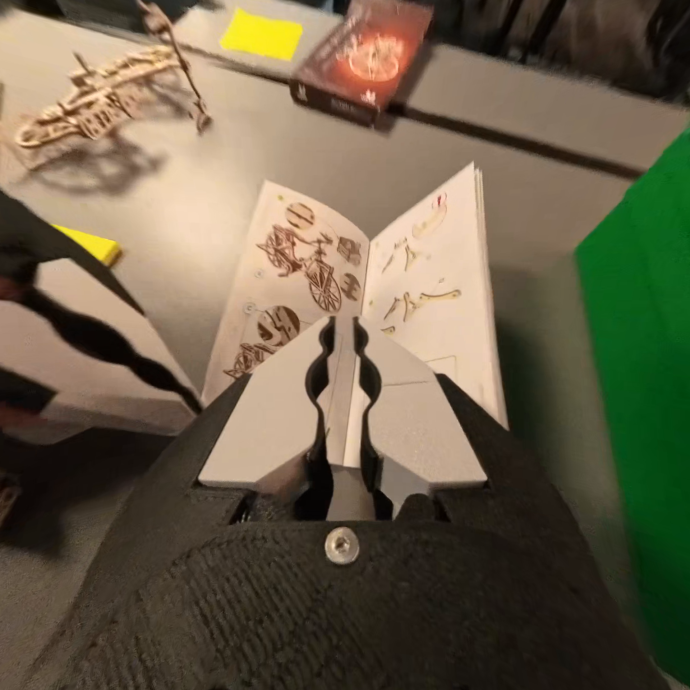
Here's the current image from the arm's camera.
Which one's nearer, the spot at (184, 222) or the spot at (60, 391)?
the spot at (60, 391)
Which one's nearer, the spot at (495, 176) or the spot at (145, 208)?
the spot at (145, 208)
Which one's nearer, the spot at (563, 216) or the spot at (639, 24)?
the spot at (563, 216)
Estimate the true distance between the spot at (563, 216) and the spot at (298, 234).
245 millimeters
